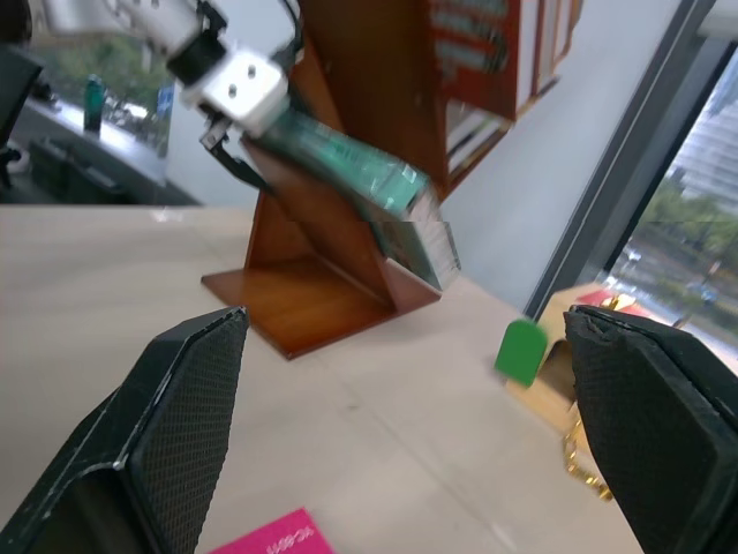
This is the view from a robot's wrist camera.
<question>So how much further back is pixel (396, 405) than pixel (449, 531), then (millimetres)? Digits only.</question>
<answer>109</answer>
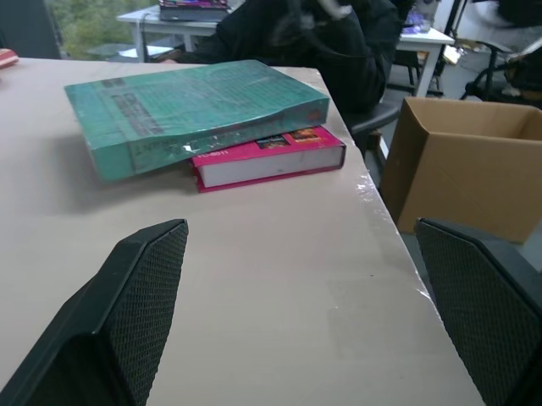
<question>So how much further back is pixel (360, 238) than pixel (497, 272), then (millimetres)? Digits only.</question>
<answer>200</answer>
